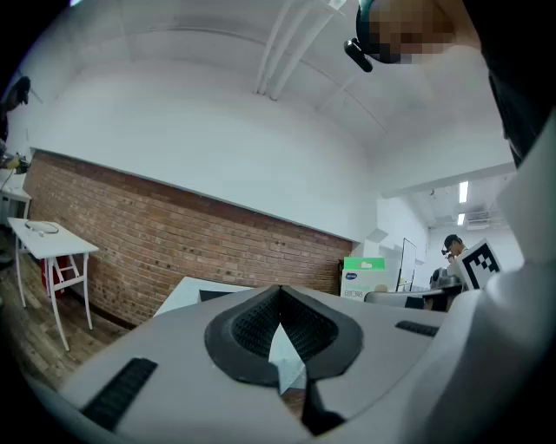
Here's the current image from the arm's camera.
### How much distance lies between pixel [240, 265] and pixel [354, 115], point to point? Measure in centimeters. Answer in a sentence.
The Euclidean distance from pixel [240, 265] to pixel [354, 115] measures 245.5 centimeters.

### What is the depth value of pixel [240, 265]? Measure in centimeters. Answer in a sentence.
Pixel [240, 265] is at a depth of 108.7 centimeters.

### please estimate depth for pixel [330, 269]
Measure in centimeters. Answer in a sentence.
Along the camera's viewing axis, pixel [330, 269] is 150.3 centimeters out.

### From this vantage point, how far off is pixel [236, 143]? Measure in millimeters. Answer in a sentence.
From where the picture was taken, pixel [236, 143] is about 1020 millimeters away.

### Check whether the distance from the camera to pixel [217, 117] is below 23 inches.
Nope

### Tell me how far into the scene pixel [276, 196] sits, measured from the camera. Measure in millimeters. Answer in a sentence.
The distance from the camera to pixel [276, 196] is 1140 millimeters.

